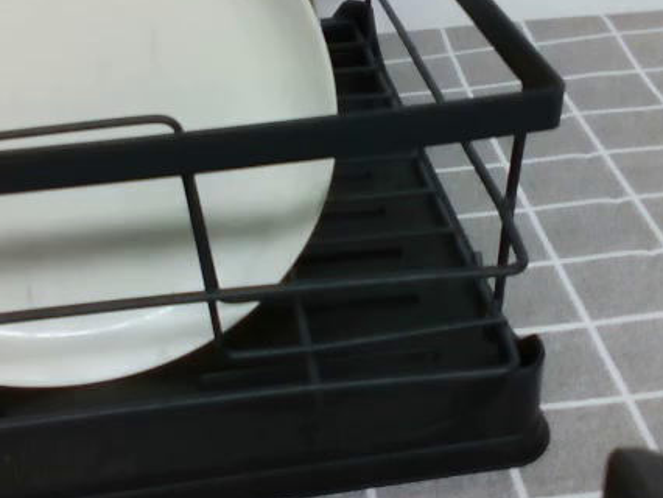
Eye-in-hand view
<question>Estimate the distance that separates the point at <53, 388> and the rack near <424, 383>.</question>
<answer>0.127 m</answer>
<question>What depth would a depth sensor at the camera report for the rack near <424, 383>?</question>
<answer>0.317 m</answer>
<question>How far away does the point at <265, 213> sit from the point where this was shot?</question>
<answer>0.324 m</answer>
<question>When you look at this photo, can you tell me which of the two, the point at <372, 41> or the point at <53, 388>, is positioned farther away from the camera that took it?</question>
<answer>The point at <372, 41></answer>
